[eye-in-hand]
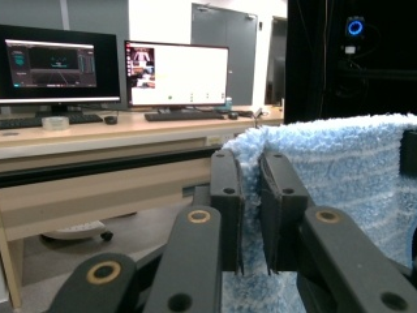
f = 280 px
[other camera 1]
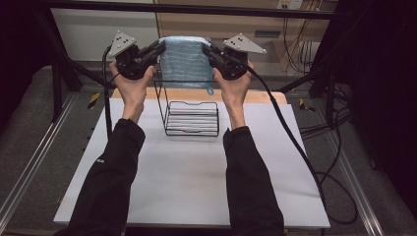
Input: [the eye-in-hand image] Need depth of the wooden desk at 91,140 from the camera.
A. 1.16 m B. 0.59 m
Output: A. 1.16 m
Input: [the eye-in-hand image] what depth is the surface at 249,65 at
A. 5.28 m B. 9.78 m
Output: A. 5.28 m
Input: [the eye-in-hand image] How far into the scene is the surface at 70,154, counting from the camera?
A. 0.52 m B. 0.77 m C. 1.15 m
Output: C. 1.15 m
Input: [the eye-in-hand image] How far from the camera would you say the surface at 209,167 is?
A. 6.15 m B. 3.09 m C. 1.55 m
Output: C. 1.55 m
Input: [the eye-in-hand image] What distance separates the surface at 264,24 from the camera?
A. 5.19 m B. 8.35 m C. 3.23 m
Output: A. 5.19 m
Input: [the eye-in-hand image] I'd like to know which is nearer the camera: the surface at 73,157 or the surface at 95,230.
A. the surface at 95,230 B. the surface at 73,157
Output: B. the surface at 73,157
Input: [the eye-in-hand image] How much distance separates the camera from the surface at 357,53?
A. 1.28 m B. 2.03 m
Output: A. 1.28 m
